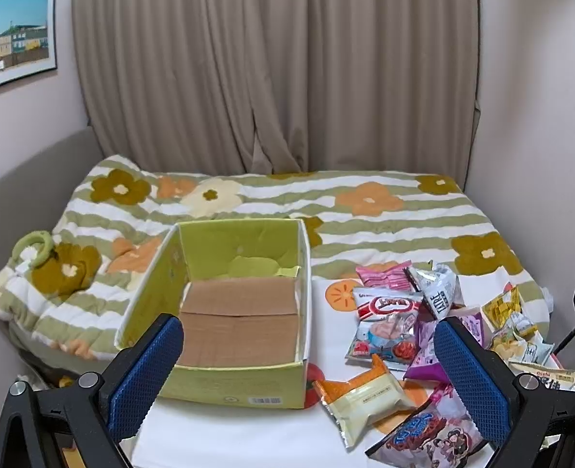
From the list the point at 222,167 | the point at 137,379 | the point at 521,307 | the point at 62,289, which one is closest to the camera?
the point at 137,379

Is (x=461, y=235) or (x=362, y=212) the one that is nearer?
(x=461, y=235)

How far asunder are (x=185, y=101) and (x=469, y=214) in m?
1.489

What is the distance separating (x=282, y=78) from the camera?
1.313 meters

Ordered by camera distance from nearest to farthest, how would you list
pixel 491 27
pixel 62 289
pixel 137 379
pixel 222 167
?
pixel 137 379, pixel 62 289, pixel 491 27, pixel 222 167

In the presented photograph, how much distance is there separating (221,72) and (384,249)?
3.638 ft

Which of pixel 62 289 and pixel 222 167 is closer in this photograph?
pixel 62 289

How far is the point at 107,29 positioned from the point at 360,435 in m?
1.910

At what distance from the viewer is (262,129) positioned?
143.8cm

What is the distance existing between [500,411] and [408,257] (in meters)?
0.912

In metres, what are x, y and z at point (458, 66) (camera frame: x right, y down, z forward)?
(0.851, -0.856, 1.146)

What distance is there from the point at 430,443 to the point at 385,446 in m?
0.066

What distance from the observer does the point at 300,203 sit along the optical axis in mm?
1241

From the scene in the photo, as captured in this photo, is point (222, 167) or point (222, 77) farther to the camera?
point (222, 167)

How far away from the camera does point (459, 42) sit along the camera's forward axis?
1.074 m

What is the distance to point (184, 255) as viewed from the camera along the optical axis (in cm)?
57.4

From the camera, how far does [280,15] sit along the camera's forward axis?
1.129 m

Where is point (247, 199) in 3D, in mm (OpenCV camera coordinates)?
(-178, -151, 1298)

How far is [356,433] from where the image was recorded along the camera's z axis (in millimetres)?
303

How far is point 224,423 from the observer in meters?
0.349

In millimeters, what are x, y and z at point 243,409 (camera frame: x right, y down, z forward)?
(-67, 249, 369)

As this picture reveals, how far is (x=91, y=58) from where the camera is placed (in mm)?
1165

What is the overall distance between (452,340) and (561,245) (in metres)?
1.092
